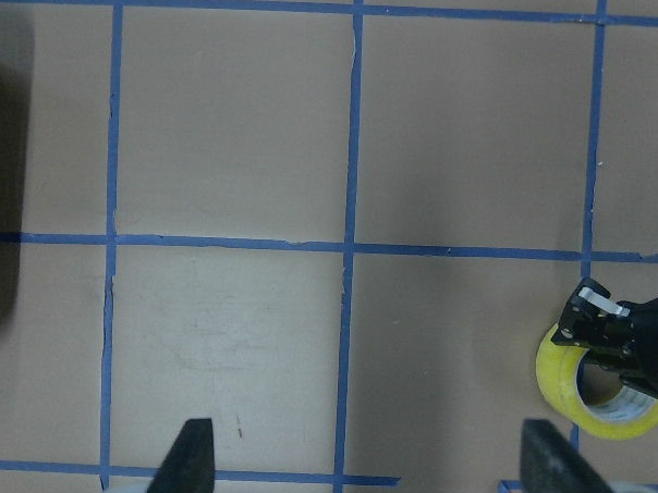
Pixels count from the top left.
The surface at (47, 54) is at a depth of 20in.
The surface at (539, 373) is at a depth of 19in.
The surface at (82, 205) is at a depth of 20in.
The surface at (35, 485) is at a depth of 20in.
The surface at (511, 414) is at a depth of 20in.
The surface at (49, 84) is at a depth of 20in.
